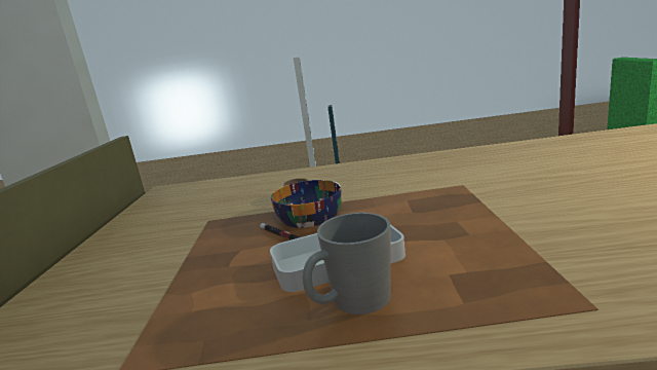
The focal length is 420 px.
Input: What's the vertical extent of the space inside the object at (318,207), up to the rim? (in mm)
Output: 40
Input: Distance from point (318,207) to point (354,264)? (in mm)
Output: 255
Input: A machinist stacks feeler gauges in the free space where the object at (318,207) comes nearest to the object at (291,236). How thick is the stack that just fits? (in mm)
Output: 20
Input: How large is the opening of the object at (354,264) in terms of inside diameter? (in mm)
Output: 75
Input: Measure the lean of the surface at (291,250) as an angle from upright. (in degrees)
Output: 0
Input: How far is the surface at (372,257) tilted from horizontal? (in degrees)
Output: 86
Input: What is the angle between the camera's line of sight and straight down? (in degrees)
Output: 72
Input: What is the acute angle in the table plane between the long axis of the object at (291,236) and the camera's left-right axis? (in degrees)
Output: 47
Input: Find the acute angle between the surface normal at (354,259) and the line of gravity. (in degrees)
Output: 86
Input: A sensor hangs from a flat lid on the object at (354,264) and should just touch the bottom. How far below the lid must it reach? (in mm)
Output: 85
